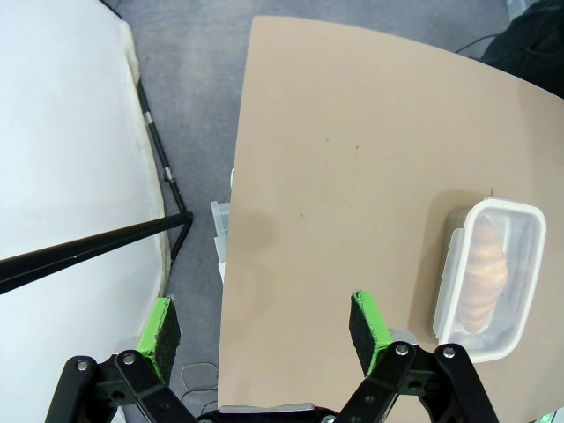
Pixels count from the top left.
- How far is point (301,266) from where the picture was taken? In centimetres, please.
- 34.2 centimetres
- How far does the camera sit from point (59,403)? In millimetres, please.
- 65 millimetres
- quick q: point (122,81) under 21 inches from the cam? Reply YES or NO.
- NO
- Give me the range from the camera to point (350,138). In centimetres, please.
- 33.1 centimetres
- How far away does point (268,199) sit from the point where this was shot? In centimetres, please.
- 33.4 centimetres
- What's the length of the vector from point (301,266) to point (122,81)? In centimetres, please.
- 111.8 centimetres
